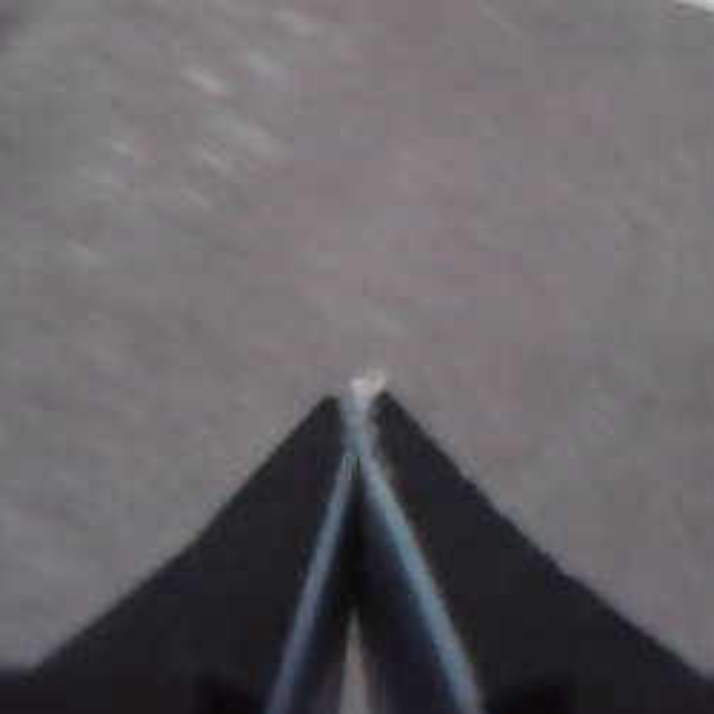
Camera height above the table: 0.260 m
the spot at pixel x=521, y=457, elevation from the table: 0.000 m
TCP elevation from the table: 0.169 m
